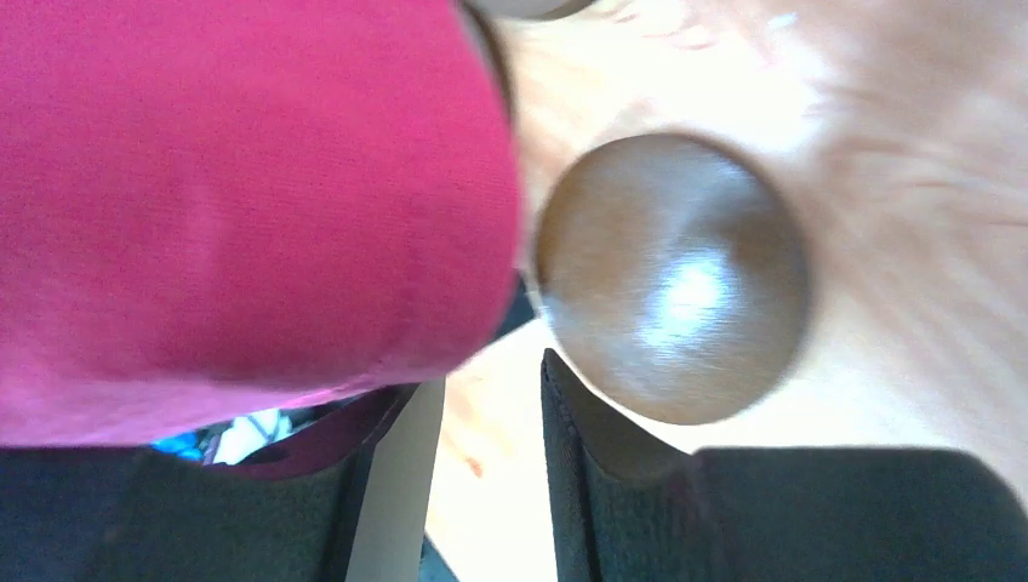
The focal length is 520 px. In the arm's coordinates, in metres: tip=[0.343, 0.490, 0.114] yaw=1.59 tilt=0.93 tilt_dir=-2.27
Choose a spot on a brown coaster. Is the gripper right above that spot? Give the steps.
Brown coaster: at (669, 249)
Spot straight below the gripper: (647, 290)
Gap right in the image ≈ 0.008 m
Gap up in the image ≈ 0.019 m
Image right, in the arm's axes = (cos(yaw), sin(yaw)) = (cos(1.59), sin(1.59)) = (-0.019, 1.000)
Image up, in the arm's axes = (-sin(yaw), cos(yaw)) = (-1.000, -0.019)
Move = gap right · image right + gap up · image up = 0.008 · (-0.019, 1.000) + 0.019 · (-1.000, -0.019) = (-0.019, 0.008) m
Target = tip + move = (0.343, 0.490) + (-0.019, 0.008) = (0.324, 0.498) m
Length of the move = √((-0.019)² + 0.008²) = 0.021 m
Lined up (within 0.02 m)? 0.021 ≥ 0.02, so no
